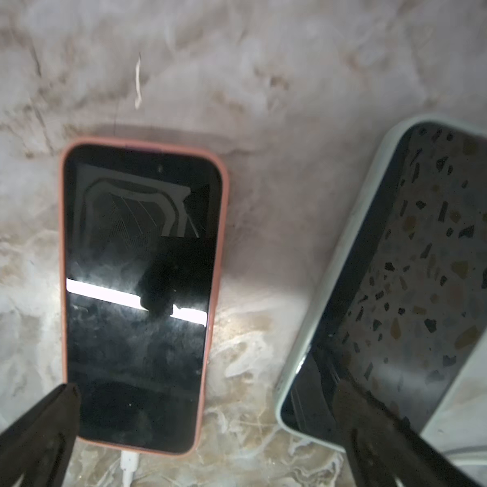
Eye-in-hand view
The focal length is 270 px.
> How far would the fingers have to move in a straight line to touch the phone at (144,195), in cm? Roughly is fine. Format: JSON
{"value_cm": 8}
